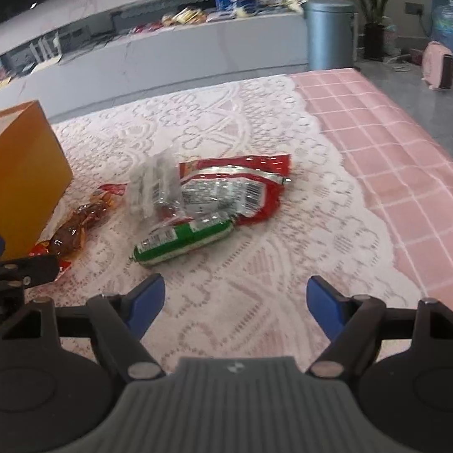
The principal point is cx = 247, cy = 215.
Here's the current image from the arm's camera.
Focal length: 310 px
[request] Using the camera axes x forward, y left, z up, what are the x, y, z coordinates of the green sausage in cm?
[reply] [24.5, 4.2, -2.7]
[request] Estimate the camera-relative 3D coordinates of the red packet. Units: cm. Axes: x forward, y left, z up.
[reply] [27.2, -0.1, 1.7]
